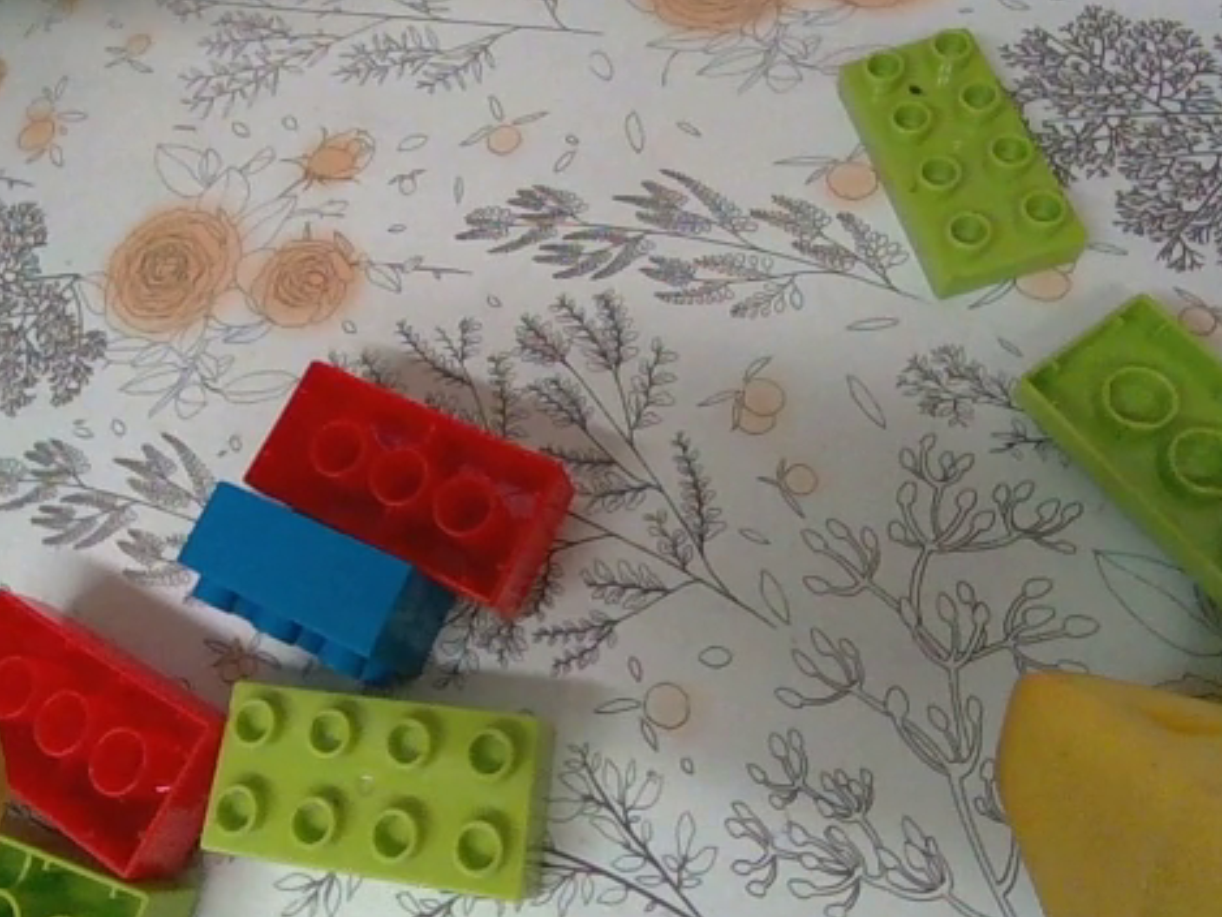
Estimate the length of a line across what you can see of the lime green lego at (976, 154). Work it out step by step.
Actual size ~ 3.3 cm
Edges: (890, 196), (1029, 129)
Apparent size = sqrt((1029 - 890)**2 + (196 - 129)**2) = 154 px
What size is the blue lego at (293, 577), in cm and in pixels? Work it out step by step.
Actual size ~ 5.4 cm
Edges: (196, 529), (431, 646)
Apparent size = sqrt((431 - 196)**2 + (646 - 529)**2) = 263 px
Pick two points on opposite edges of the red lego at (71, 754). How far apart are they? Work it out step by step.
Actual size ~ 3.5 cm
Edges: (36, 809), (134, 659)
Apparent size = sqrt((134 - 36)**2 + (809 - 659)**2) = 179 px
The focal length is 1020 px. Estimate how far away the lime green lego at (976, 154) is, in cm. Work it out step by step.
Depth = focal length * actual size / apparent size = 1020 * 3.3 / 154 = 21.9 cm
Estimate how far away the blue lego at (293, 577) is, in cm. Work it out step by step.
Depth = focal length * actual size / apparent size = 1020 * 5.4 / 263 = 20.9 cm
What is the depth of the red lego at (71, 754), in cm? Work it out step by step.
Depth = focal length * actual size / apparent size = 1020 * 3.5 / 179 = 19.9 cm
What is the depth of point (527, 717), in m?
0.191
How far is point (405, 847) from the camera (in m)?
0.186
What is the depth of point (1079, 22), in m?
0.248
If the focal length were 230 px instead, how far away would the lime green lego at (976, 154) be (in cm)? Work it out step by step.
Depth = focal length * actual size / apparent size = 230 * 3.3 / 154 = 4.9 cm
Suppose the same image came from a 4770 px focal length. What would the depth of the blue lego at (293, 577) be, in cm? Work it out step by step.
Depth = focal length * actual size / apparent size = 4770 * 5.4 / 263 = 97.9 cm
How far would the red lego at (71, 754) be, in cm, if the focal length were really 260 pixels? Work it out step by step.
Depth = focal length * actual size / apparent size = 260 * 3.5 / 179 = 5.1 cm
